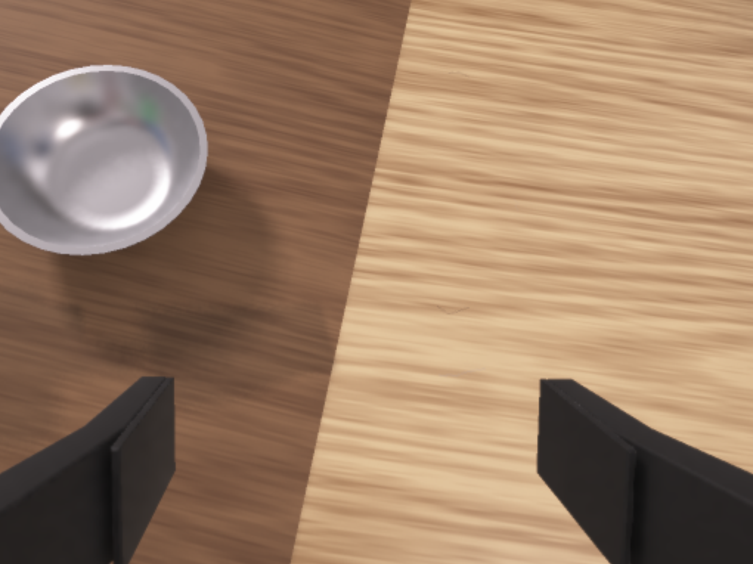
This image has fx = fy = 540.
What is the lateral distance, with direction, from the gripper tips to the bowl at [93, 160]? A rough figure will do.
Left by 4 inches.
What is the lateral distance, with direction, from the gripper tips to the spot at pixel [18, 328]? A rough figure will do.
Left by 5 inches.
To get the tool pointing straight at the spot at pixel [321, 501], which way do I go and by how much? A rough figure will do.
Left by 0 inches and down by 2 inches.
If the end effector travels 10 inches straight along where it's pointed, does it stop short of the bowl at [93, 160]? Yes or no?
No.
